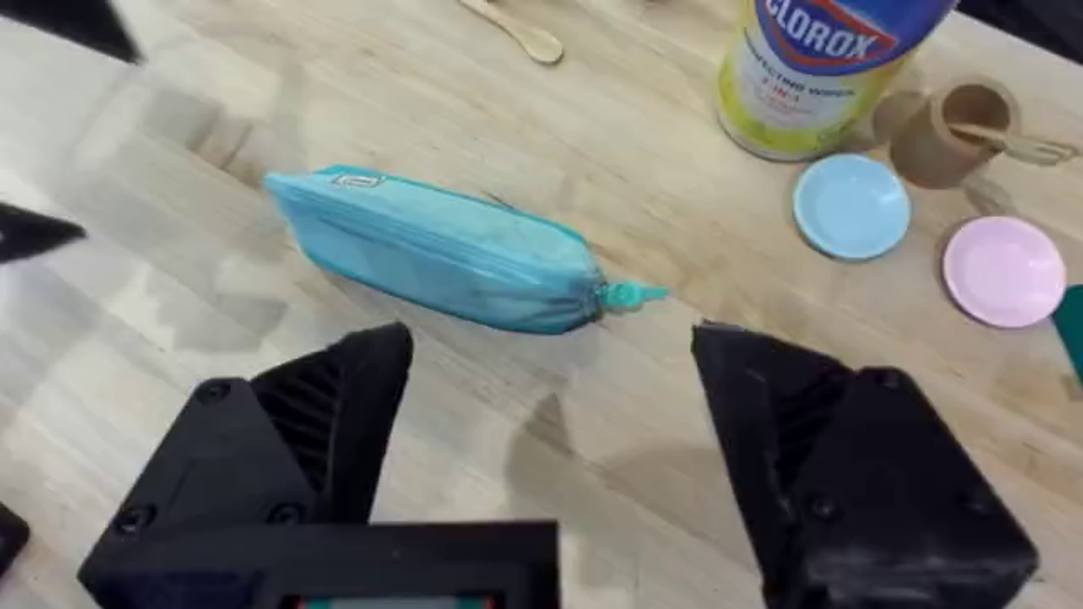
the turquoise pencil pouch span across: 0.080 meters
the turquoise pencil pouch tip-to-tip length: 0.257 meters
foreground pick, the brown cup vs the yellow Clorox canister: the yellow Clorox canister
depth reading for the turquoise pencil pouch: 0.371 meters
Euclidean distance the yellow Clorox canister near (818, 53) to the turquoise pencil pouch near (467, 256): 0.228 meters
